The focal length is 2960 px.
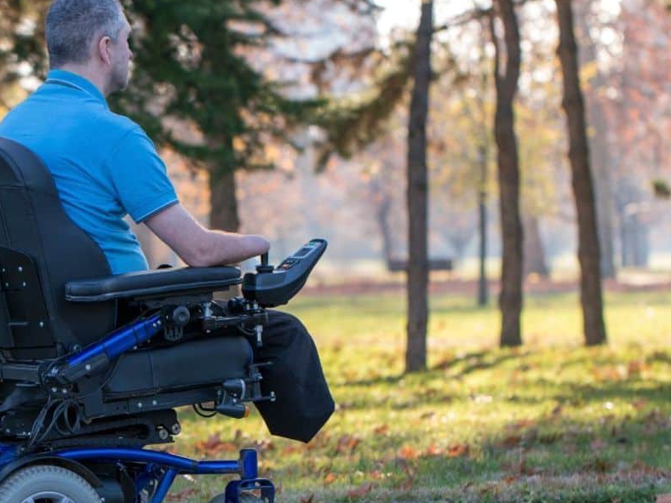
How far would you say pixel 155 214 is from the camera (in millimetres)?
9030

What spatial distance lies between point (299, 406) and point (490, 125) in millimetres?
67616

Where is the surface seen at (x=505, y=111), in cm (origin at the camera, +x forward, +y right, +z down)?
(3914, 224, -185)

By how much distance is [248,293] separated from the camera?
918 centimetres

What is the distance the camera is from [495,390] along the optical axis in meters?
26.9

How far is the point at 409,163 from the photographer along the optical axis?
3169cm

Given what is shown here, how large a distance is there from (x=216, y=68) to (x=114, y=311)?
59.9 ft

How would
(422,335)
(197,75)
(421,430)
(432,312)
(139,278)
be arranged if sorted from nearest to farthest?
1. (139,278)
2. (421,430)
3. (197,75)
4. (422,335)
5. (432,312)

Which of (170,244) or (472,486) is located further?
(472,486)

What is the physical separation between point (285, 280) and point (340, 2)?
2426 centimetres

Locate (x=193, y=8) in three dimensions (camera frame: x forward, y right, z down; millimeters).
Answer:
(25218, -1209, -2077)

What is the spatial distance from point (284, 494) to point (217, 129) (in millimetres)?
12963

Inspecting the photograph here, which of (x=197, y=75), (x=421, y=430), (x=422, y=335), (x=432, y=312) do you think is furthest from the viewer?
(x=432, y=312)

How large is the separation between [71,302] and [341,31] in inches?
2281

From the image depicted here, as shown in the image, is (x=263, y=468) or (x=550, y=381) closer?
(x=263, y=468)

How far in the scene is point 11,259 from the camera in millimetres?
8815

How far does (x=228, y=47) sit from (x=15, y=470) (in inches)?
729

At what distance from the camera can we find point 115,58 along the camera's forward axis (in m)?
9.49

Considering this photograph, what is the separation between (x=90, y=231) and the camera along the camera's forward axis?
9.09 metres

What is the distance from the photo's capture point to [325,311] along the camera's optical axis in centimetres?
6985

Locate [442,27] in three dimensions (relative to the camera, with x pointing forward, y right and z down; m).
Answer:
(32.26, 1.16, -2.44)

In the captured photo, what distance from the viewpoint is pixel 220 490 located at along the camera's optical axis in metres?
14.2

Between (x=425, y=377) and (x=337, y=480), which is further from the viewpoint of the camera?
(x=425, y=377)
